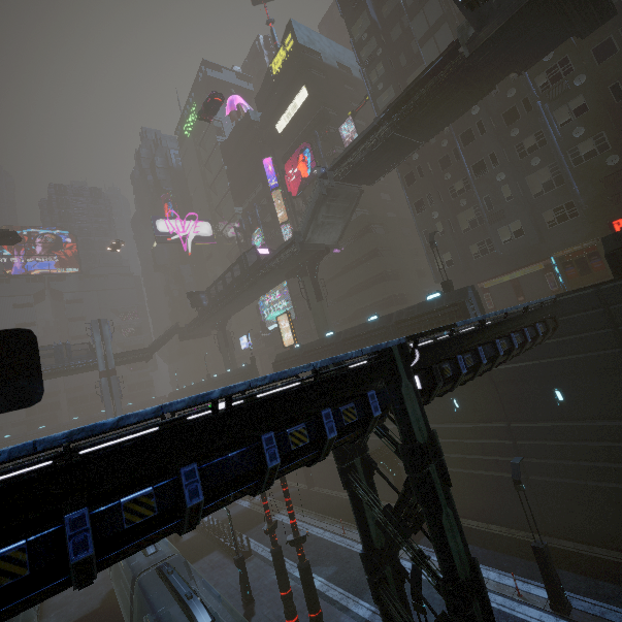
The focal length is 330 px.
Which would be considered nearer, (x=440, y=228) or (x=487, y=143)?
(x=487, y=143)

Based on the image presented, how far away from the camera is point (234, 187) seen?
201ft

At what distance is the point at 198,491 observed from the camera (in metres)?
4.78

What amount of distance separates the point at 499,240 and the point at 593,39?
46.0ft

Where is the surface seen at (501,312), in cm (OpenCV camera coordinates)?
(620, 3, 1075)

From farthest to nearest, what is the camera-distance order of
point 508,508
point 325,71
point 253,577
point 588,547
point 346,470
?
point 325,71
point 253,577
point 508,508
point 588,547
point 346,470

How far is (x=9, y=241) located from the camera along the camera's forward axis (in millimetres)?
33679

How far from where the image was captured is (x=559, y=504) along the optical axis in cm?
1729

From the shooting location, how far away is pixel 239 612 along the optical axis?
18.6 metres

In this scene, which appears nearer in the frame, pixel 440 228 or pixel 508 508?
pixel 508 508

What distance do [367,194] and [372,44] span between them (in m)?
15.4

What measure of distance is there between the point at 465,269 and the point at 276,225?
33923 mm

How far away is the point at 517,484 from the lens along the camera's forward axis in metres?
14.2

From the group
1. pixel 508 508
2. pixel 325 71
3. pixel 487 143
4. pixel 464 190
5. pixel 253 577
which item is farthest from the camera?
pixel 325 71

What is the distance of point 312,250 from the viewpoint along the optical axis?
112 feet

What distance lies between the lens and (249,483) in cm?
560

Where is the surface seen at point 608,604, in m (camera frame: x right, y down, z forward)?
(11.67, 11.54, 13.17)

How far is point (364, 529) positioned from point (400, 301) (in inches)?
1253

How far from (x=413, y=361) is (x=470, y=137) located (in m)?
27.0

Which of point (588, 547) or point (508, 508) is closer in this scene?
point (588, 547)

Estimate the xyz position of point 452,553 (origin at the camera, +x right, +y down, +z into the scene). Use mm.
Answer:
(3165, 5430, 7490)

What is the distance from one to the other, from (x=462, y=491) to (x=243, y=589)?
14.4 meters

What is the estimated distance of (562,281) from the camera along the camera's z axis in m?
24.9
